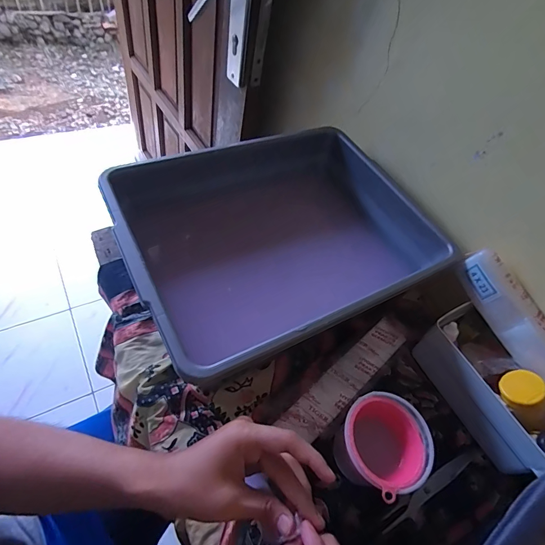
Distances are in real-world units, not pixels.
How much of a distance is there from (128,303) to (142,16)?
935 mm

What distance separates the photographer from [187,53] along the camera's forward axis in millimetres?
834

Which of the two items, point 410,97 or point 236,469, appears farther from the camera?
point 410,97

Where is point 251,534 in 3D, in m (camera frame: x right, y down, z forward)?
(-0.020, 0.260, 0.355)

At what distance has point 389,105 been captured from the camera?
0.536 metres

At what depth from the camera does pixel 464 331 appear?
492 millimetres

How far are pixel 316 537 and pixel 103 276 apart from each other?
41.3 centimetres

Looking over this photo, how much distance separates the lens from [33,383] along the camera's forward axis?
1.032 m

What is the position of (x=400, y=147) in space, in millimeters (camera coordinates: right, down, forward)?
(192, -188, 537)

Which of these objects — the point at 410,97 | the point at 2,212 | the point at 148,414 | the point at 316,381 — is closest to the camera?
the point at 148,414

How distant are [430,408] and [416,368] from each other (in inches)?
2.05

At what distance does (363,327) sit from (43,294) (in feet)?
3.710

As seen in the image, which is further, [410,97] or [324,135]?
[324,135]

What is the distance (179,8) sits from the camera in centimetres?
79.7

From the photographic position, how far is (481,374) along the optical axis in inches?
16.90

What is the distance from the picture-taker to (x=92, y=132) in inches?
84.60

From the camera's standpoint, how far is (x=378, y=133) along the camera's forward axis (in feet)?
1.838

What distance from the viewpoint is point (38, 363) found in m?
1.065

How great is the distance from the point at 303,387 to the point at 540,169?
36.6cm

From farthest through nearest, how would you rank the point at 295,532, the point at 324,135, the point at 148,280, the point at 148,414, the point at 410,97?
1. the point at 324,135
2. the point at 410,97
3. the point at 148,414
4. the point at 148,280
5. the point at 295,532

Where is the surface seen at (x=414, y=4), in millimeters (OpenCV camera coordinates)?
(183, -346, 462)

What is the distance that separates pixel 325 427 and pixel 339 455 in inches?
1.30
